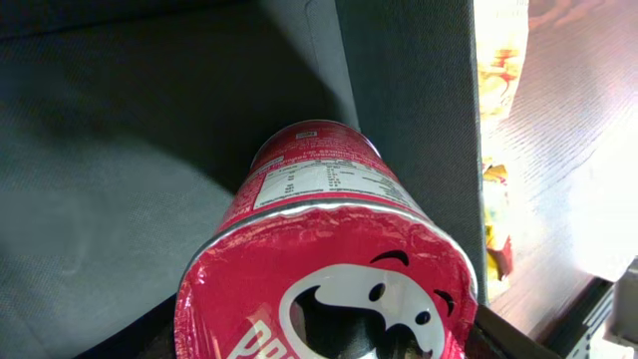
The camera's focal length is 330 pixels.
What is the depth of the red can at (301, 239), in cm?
6.3
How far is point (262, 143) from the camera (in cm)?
16.3
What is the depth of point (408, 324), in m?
0.067
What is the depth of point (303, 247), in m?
0.061
